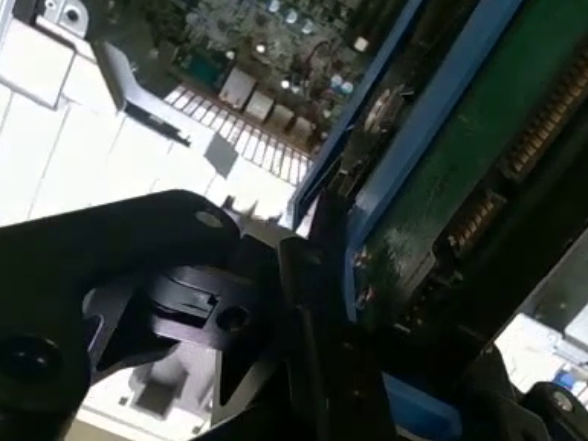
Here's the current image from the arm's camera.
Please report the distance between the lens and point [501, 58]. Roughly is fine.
It's 11 cm away.

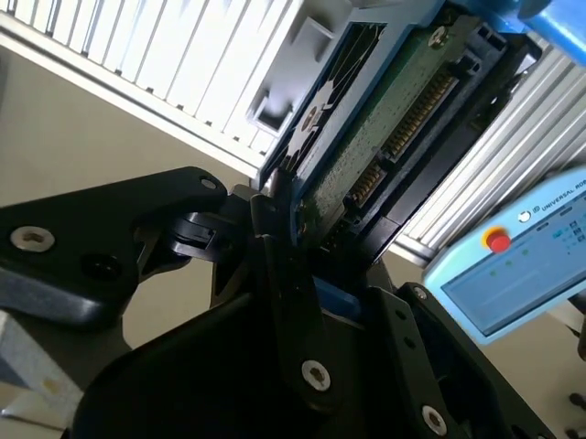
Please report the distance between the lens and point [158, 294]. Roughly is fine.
It's 161 cm away.

